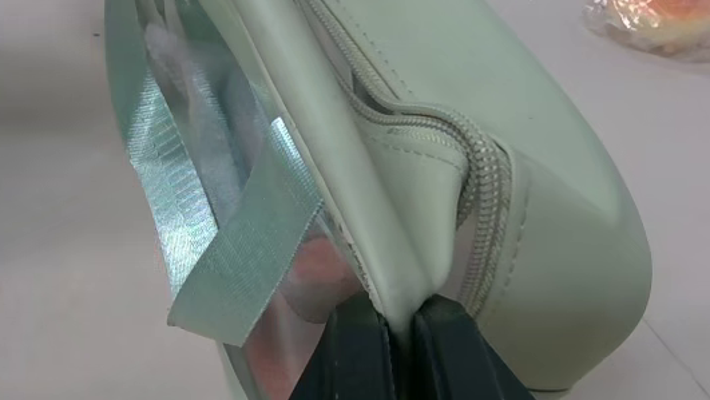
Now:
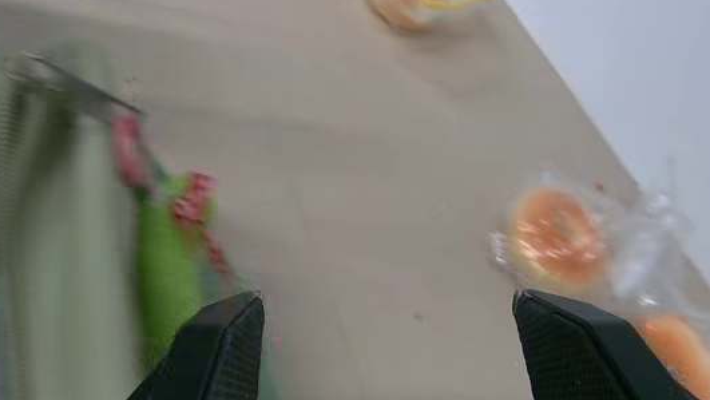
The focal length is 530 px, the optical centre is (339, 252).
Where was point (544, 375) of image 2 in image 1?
on the gripper
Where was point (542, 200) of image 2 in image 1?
out of view
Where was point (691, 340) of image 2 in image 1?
out of view
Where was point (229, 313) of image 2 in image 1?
on the gripper
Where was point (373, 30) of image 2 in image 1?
out of view
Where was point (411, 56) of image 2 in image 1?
out of view
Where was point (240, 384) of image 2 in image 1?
on the gripper
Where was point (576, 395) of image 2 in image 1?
on the gripper
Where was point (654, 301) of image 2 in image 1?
out of view
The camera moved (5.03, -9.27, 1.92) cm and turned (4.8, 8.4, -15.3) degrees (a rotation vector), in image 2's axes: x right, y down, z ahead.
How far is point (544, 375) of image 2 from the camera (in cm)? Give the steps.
Match in image 1: it moves with the camera, so can't triangulate
Depth ≈ 9.2 cm
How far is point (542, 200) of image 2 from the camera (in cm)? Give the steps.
Match in image 1: out of view, so can't triangulate
Depth ≈ 43.3 cm
